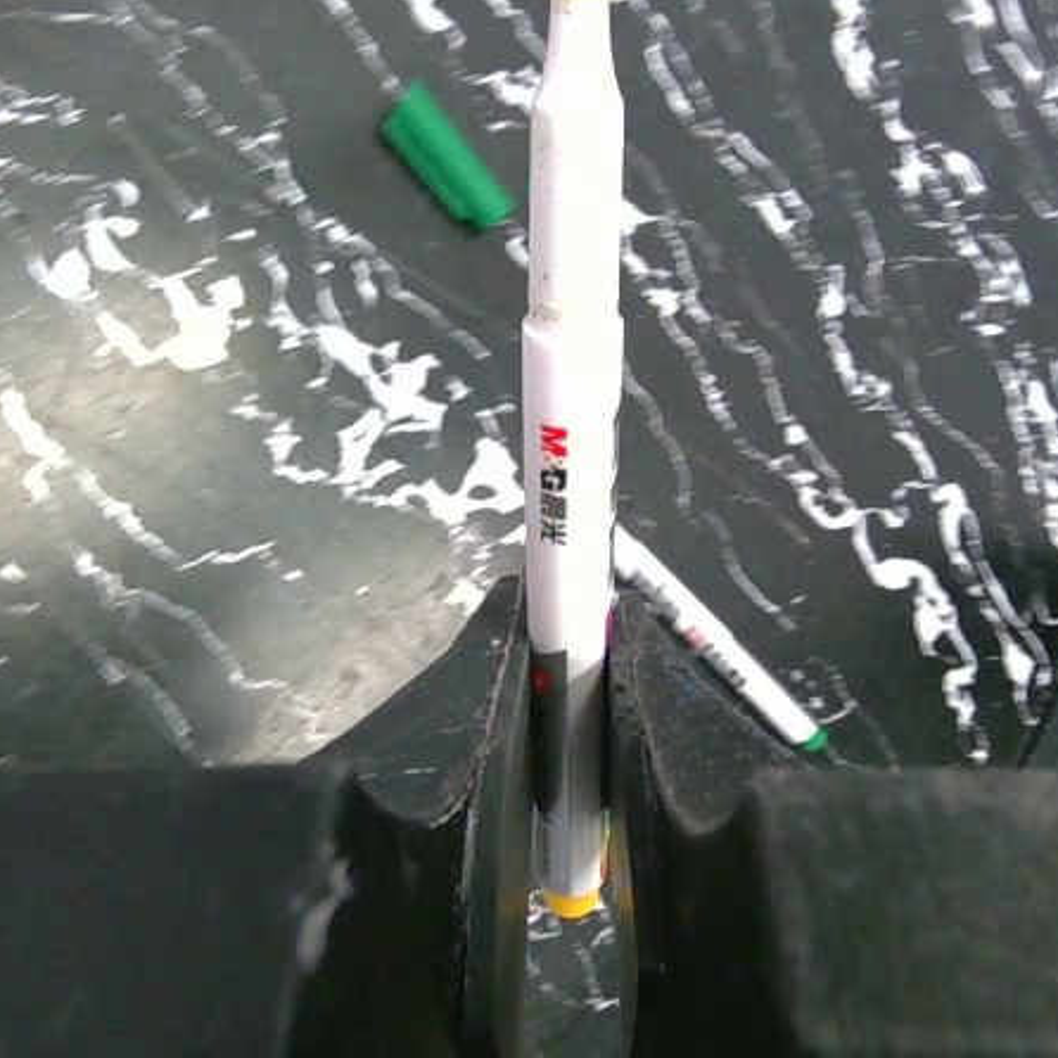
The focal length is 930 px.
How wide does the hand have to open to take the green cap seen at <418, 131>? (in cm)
1.6 centimeters
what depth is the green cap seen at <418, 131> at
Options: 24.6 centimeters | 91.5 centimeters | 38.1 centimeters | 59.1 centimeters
24.6 centimeters
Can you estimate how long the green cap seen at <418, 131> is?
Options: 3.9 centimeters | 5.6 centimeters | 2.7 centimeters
3.9 centimeters
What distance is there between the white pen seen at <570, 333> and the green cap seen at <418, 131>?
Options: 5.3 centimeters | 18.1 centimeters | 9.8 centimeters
18.1 centimeters
